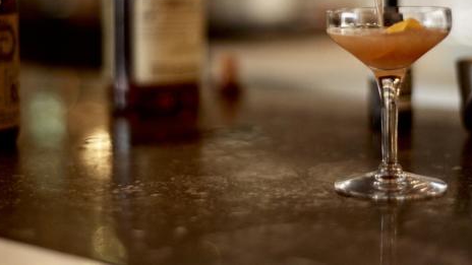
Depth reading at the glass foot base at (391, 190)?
33.2 inches
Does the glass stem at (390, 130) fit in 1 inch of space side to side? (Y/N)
Y
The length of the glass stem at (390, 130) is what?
3.1 inches
